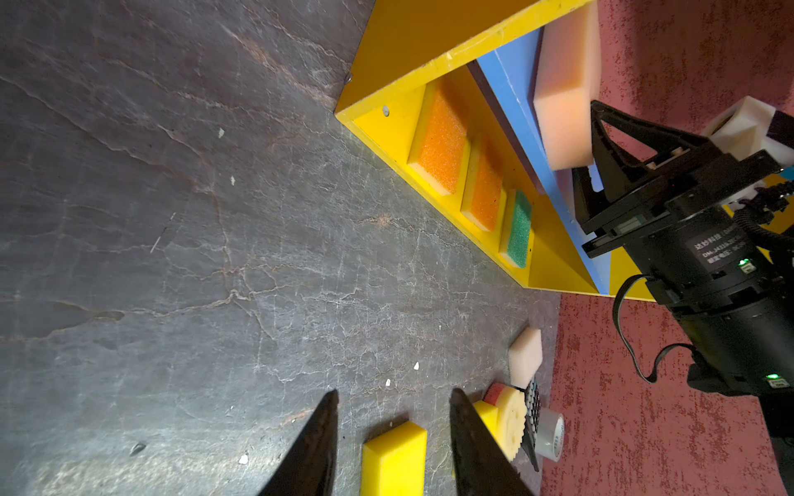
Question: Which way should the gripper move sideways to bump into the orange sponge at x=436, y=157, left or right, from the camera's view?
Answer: right

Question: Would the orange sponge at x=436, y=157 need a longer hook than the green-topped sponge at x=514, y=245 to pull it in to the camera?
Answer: no

